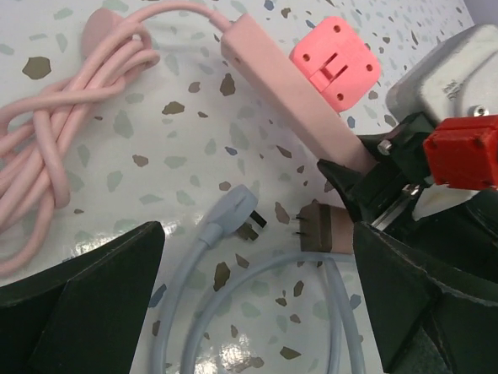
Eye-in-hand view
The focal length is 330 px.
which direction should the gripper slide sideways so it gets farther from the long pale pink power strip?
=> right
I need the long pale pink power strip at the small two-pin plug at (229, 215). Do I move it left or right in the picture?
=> right
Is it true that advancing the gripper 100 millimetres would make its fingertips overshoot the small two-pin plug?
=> yes
